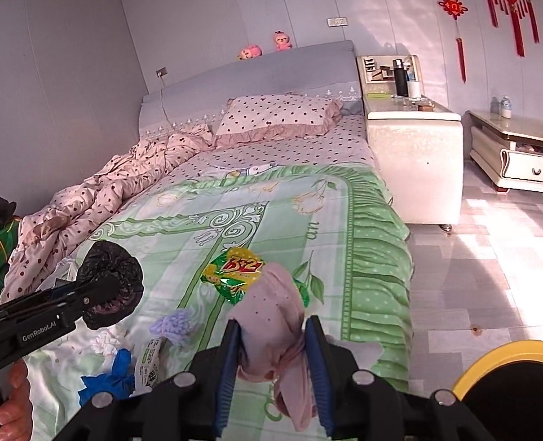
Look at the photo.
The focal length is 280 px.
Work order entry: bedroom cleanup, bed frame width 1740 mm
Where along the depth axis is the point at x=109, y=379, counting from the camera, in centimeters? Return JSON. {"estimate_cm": 31.0}
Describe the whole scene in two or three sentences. A bedroom has a bed with a green and white patterned cover, a pink patterned pillow and rumpled bedding, and a pale cabinet beside it. Crumpled wads and snack wrappers lie on the bed, and dark gripper jaws are around a pale pink wad in the foreground. A yellow-rimmed round container is at the lower right, and another dark gripper at the left is at a black wad.
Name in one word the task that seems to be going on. Cleaning
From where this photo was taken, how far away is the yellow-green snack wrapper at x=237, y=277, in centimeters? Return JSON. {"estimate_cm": 42.4}
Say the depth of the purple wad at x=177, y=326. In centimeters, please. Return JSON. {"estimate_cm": 39.7}
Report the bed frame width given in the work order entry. The bed frame width is listed as 1740 mm.
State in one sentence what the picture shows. The picture shows dark grippers picking up crumpled items from a bed in a bedroom.
